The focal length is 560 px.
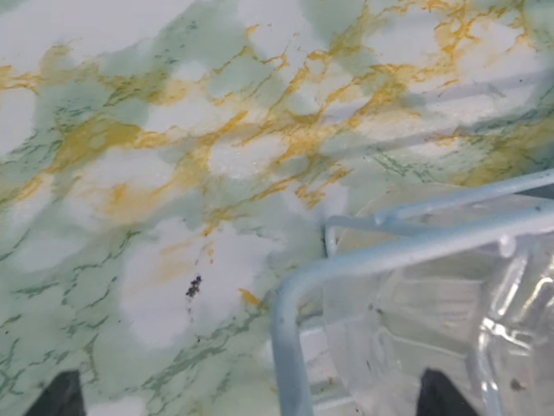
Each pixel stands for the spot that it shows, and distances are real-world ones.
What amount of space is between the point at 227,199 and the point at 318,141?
4.3 centimetres

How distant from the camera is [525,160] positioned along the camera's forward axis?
255 mm

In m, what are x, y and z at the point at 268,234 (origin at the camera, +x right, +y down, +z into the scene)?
(-0.003, 0.007, 0.230)

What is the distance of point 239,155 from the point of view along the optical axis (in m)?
0.222

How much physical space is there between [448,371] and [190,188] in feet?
0.371

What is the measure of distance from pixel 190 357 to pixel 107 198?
0.065 m

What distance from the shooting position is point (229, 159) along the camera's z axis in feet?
0.725

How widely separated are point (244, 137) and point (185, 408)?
9.8 centimetres

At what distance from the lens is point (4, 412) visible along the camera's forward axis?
0.214 metres

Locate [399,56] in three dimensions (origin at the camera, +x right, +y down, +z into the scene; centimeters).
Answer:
(5.1, -6.0, 23.3)

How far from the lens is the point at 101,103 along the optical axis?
0.205 m

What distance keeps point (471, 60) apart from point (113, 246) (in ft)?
0.536

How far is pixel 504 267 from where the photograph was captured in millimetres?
132

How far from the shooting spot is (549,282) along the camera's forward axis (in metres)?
0.134

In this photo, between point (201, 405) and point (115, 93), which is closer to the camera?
point (115, 93)

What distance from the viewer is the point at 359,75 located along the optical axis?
0.230 metres

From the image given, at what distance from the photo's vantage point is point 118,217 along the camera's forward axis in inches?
8.41

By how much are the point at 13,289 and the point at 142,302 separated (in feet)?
0.151

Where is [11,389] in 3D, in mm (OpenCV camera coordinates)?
(-95, 58, 213)
